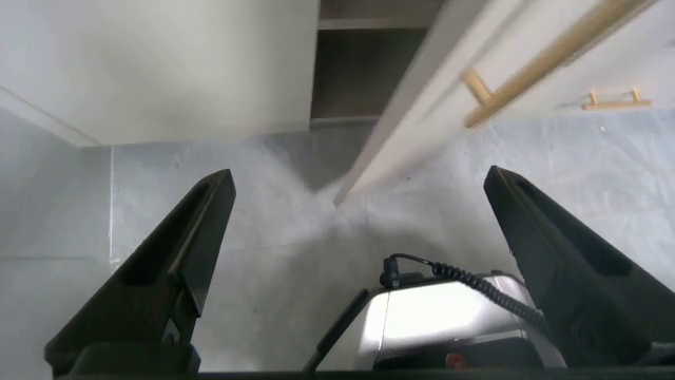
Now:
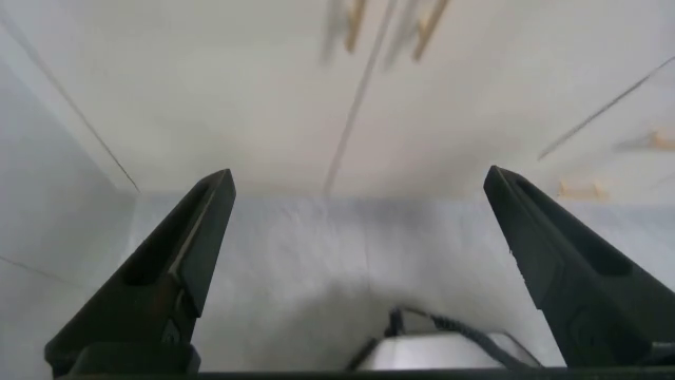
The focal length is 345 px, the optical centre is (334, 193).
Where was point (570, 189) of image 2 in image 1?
[603, 100]
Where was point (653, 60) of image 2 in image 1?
out of view
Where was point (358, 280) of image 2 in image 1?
[355, 216]
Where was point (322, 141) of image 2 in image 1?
[288, 75]
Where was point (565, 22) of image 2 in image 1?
out of view
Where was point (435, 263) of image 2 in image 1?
[439, 192]
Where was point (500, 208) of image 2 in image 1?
on the gripper
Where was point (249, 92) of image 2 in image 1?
[170, 24]
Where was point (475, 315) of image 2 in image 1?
[481, 244]
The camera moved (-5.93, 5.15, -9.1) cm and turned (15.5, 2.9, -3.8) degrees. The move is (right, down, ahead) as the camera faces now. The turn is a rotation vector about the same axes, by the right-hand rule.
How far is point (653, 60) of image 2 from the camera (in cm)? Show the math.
Same point in image 1: out of view, so can't triangulate
Depth by eye ≈ 45.9 cm
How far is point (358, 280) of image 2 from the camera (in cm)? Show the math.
Same point in image 1: (355, 216)
Lens distortion: small
Without the rotation = (355, 216) rotated by (-15.5, -2.9, 3.8) degrees = (333, 315)
Shift in y = 315 − 280 = 35 px
Pixels from centre = 315 − 193 = 122 px
Depth = (focal length × move down − pixels from centre × move ahead) / shift = (345 × 5.15 − 122 × (-9.1)) / 35 = (1776.75 − (-1110.2)) / 35 = 2886.95 / 35 = 82.5 cm
